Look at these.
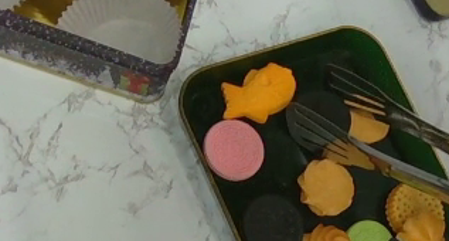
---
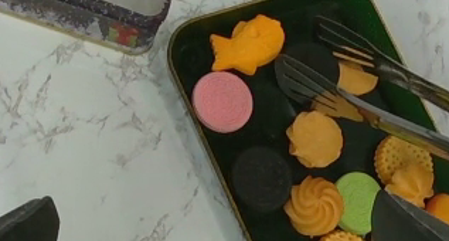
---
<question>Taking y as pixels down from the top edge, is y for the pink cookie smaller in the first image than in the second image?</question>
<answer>no</answer>
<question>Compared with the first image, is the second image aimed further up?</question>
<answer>no</answer>
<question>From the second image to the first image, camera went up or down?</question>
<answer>up</answer>
